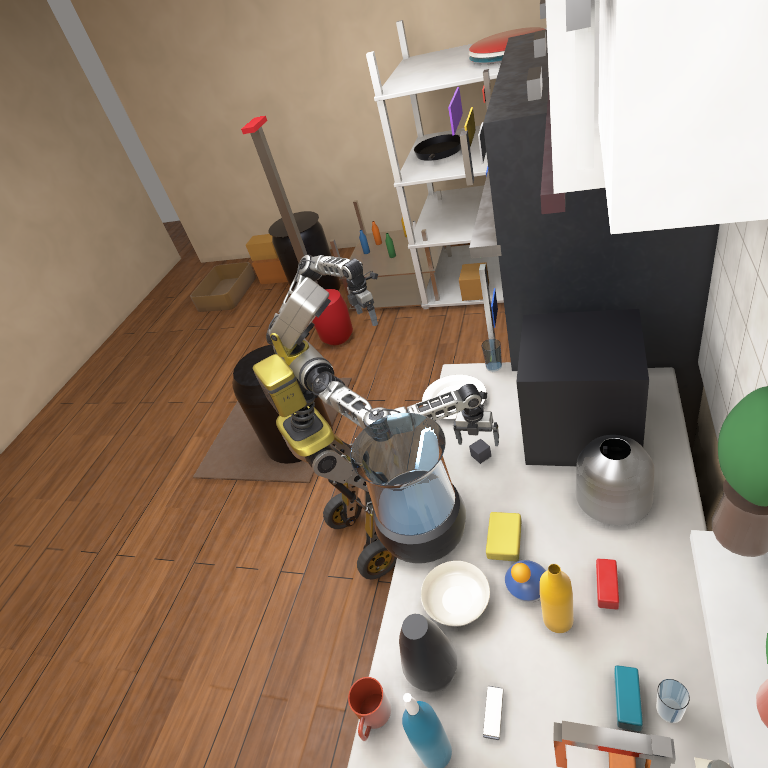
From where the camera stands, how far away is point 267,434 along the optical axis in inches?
127.41

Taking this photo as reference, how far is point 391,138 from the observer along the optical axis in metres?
3.48

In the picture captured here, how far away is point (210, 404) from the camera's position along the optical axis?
4.03 m

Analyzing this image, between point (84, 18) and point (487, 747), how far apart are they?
18.323ft

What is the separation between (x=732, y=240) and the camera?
1493mm

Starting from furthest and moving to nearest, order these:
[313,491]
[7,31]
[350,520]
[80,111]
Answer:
[80,111] → [7,31] → [313,491] → [350,520]

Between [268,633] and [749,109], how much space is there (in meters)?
2.64

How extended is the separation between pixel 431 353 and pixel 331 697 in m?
2.22

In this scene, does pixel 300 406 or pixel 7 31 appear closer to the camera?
pixel 300 406

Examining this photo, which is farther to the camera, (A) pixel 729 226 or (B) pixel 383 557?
(B) pixel 383 557

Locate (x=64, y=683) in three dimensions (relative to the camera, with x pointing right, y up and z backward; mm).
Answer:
(-1501, -1407, -2661)

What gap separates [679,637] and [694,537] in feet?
0.82

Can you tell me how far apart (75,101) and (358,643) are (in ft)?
16.35

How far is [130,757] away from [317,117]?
4.39 m

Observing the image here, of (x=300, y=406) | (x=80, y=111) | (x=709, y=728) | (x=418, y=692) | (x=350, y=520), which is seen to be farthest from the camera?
(x=80, y=111)

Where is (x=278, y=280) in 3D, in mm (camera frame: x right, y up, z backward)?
(-962, 944, -5164)

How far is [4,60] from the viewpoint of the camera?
13.981 feet

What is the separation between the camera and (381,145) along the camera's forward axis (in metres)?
4.65

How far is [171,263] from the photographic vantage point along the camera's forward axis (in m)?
5.98

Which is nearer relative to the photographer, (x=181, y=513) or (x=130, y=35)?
(x=181, y=513)

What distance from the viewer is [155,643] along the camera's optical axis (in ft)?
8.88

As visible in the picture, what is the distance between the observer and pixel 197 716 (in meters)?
2.40

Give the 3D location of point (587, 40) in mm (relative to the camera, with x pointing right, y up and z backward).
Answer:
(258, 435, -718)
